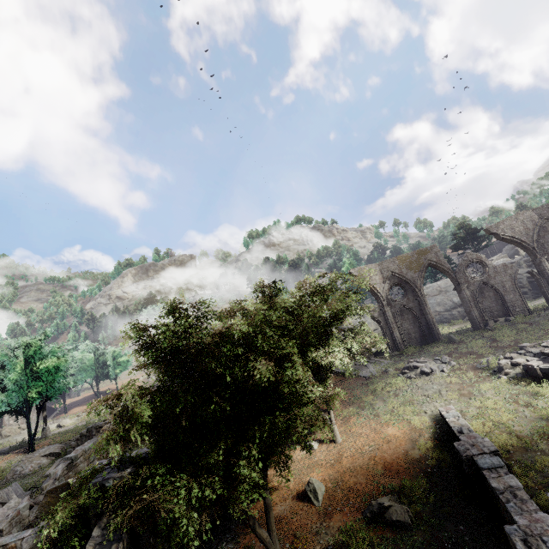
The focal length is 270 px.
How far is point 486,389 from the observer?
657 inches

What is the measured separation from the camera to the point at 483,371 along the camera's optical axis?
19.0 m

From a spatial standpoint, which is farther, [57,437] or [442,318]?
[442,318]

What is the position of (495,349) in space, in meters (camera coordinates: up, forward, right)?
(-5.96, 21.78, 17.53)

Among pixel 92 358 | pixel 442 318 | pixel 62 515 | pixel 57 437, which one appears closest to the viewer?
pixel 62 515

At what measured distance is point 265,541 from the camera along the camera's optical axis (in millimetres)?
9633

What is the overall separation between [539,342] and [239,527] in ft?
73.7

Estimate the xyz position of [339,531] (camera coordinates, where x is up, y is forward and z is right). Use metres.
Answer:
(-9.86, 10.53, 2.48)

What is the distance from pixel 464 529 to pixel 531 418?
7.49 metres

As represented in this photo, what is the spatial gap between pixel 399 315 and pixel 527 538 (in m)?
24.5

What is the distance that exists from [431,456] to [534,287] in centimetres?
3946

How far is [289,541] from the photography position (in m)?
10.7

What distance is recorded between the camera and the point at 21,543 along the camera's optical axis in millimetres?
7309

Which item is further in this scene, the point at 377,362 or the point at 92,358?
the point at 92,358

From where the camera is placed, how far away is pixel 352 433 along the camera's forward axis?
1642 centimetres

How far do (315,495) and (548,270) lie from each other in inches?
1228

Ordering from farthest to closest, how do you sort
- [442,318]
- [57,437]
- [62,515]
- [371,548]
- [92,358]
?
[92,358], [442,318], [57,437], [371,548], [62,515]

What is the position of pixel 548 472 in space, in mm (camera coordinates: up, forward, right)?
(-7411, 10289, 10273)

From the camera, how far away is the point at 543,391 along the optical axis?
1475 cm

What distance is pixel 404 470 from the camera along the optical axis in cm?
1255

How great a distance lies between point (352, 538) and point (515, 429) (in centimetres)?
931

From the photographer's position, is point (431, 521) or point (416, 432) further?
point (416, 432)

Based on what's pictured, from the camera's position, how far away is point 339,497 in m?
12.1
